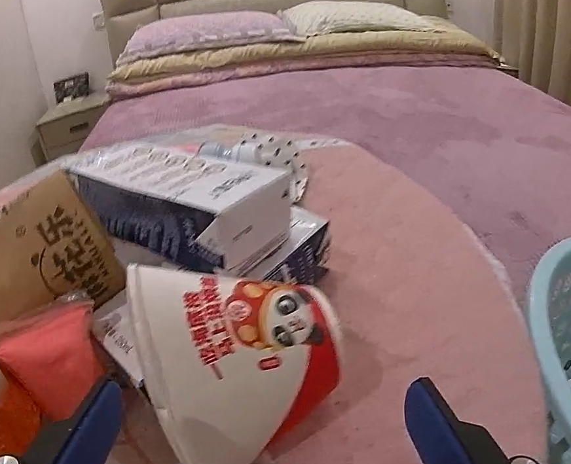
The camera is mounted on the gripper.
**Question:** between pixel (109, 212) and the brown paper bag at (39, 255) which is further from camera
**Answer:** I'd go with pixel (109, 212).

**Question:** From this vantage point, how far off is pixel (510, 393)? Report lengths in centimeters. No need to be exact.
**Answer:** It's about 16 centimeters away.

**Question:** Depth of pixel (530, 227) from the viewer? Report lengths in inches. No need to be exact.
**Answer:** Estimated at 23 inches.

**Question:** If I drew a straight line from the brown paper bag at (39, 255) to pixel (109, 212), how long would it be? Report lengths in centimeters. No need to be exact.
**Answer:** It comes to 5 centimeters.

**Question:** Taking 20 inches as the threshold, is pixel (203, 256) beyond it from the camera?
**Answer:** No.

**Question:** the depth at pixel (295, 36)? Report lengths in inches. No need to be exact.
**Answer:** The camera is 60 inches from pixel (295, 36).

